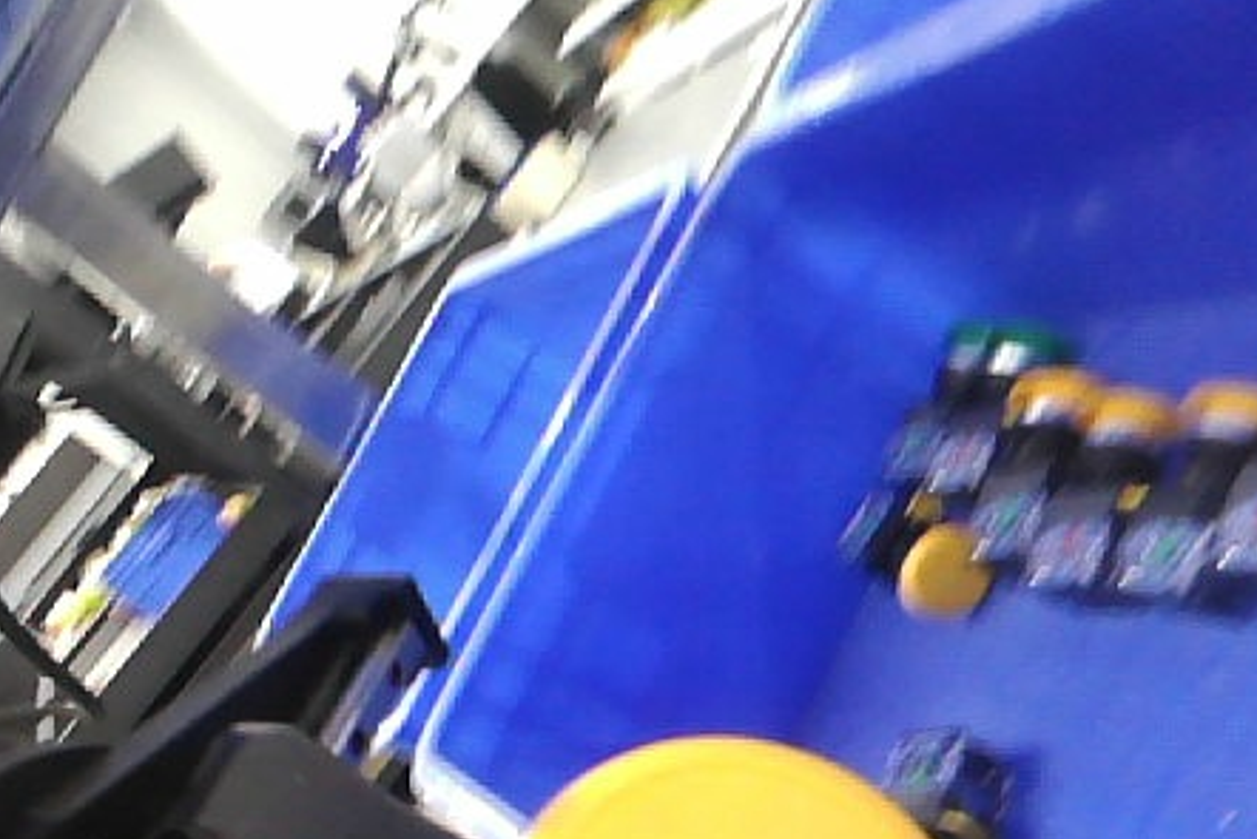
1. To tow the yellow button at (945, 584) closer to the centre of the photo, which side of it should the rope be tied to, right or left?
left
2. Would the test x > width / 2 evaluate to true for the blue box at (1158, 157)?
yes
